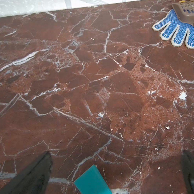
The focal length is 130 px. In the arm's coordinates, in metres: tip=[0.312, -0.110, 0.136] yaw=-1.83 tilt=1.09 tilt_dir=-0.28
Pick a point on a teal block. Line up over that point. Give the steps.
Teal block: at (92, 184)
Where the gripper would land: (111, 172)
Gap right in the picture ≈ -0.024 m
Gap up in the picture ≈ -0.014 m
Picture right, in the arm's axes = (cos(yaw), sin(yaw)) = (cos(-1.83), sin(-1.83)) = (-0.256, -0.967)
Picture up, in the arm's axes = (-sin(yaw), cos(yaw)) = (0.967, -0.256)
Move = gap right · picture right + gap up · picture up = -0.024 · (-0.256, -0.967) + (-0.014) · (0.967, -0.256) = (-0.007, 0.027) m
New position = tip + move = (0.312, -0.110) + (-0.007, 0.027) = (0.305, -0.083) m
Distance to move = √((-0.007)² + 0.027²) = 0.028 m
Lined up before moving (within 0.02 m)? 0.028 ≥ 0.02, so no
